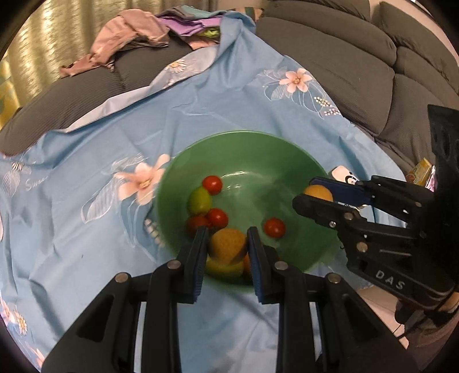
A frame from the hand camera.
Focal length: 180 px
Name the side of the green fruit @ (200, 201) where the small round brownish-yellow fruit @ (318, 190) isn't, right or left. Left.
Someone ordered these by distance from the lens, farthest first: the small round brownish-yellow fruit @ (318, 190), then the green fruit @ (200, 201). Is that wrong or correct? Wrong.
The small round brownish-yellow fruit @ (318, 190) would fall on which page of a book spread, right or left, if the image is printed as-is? Right.
